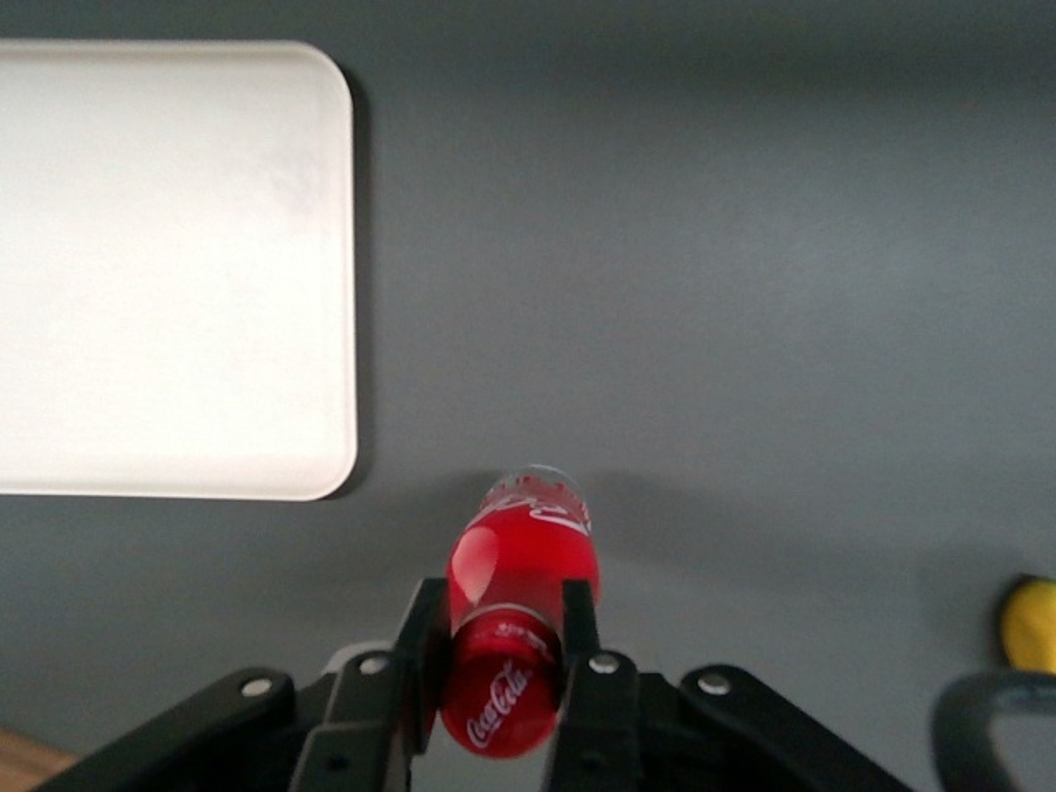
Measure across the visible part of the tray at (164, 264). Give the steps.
True span: about 27.2 cm
Edges: (179, 43), (179, 497)
Apparent span = 497 - 43 = 454 px
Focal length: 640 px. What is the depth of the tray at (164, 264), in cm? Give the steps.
Distance from the camera = focal length * true span / apparent span = 640 * 27.2 / 454 = 38.3 cm
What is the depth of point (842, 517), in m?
0.391
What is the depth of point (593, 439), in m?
0.389
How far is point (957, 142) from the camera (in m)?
0.367
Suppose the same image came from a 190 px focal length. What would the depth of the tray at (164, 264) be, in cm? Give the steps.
Distance from the camera = focal length * true span / apparent span = 190 * 27.2 / 454 = 11.4 cm
